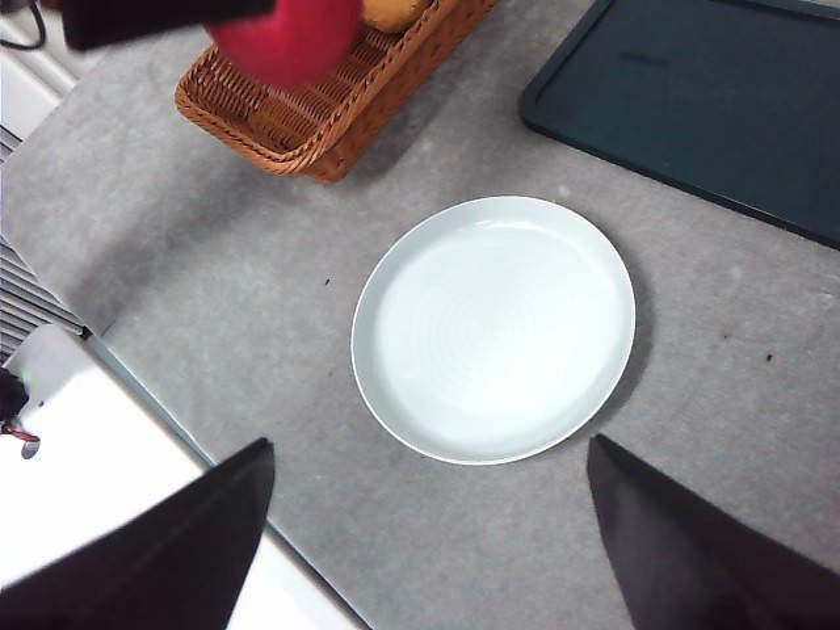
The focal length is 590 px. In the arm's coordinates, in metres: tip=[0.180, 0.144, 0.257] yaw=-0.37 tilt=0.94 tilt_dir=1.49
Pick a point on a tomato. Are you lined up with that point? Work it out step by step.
Tomato: at (290, 32)
Spot straight below the gripper: (592, 576)
Gap right in the picture ≈ -0.072 m
Gap up in the picture ≈ 0.194 m
Picture right, in the arm's axes = (cos(yaw), sin(yaw)) = (cos(-0.37), sin(-0.37)) = (0.932, -0.362)
Picture up, in the arm's axes = (-sin(yaw), cos(yaw)) = (0.362, 0.932)
Move = gap right · picture right + gap up · picture up = -0.072 · (0.932, -0.362) + 0.194 · (0.362, 0.932) = (0.003, 0.207) m
Target = tip + move = (0.180, 0.144) + (0.003, 0.207) = (0.183, 0.351) m
Length of the move = √(0.003² + 0.207²) = 0.207 m
Lined up (within 0.02 m)? 0.207 ≥ 0.02, so no
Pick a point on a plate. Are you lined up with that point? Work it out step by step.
Plate: at (495, 330)
Spot straight below the gripper: (592, 576)
Gap right in the picture ≈ -0.041 m
Gap up in the picture ≈ 0.148 m
Picture right, in the arm's axes = (cos(yaw), sin(yaw)) = (cos(-0.37), sin(-0.37)) = (0.932, -0.362)
Picture up, in the arm's axes = (-sin(yaw), cos(yaw)) = (0.362, 0.932)
Move = gap right · picture right + gap up · picture up = -0.041 · (0.932, -0.362) + 0.148 · (0.362, 0.932) = (0.015, 0.153) m
Target = tip + move = (0.180, 0.144) + (0.015, 0.153) = (0.195, 0.297) m
Length of the move = √(0.015² + 0.153²) = 0.154 m
Lined up (within 0.02 m)? 0.154 ≥ 0.02, so no
